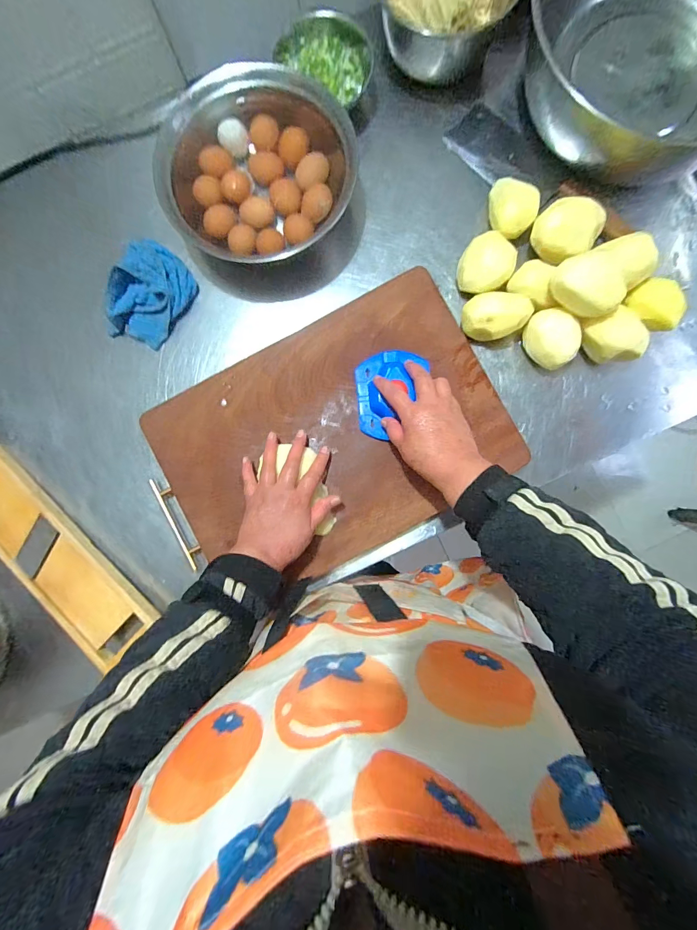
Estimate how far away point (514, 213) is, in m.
0.52
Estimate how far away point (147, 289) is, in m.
0.54
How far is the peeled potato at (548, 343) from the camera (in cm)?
53.6
